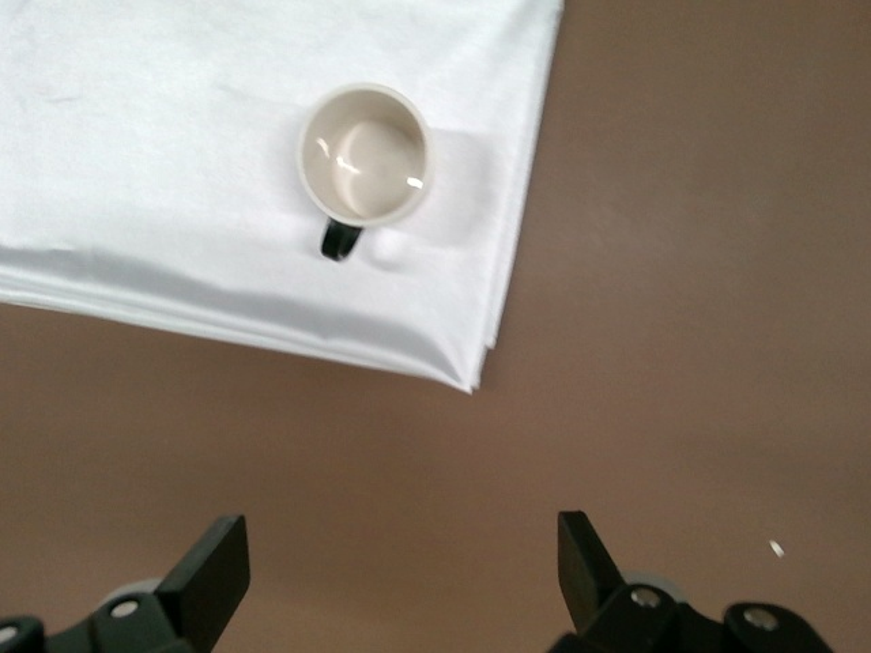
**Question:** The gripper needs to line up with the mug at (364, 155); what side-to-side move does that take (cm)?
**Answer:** left 4.9 centimeters

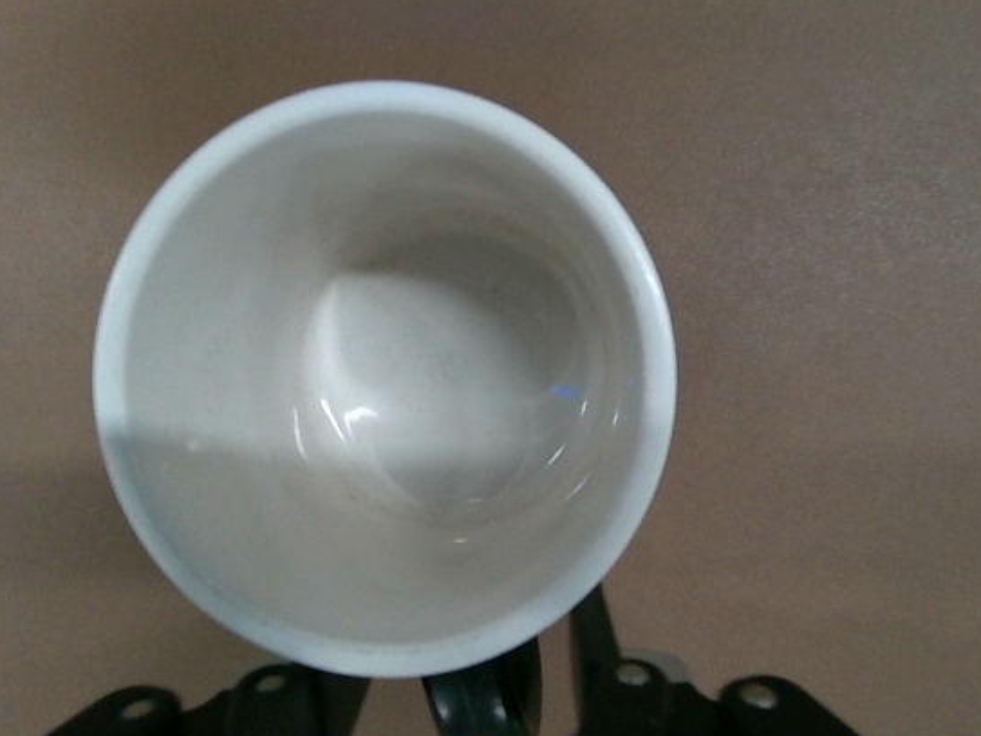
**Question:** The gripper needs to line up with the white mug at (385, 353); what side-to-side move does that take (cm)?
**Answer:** left 2.1 centimeters

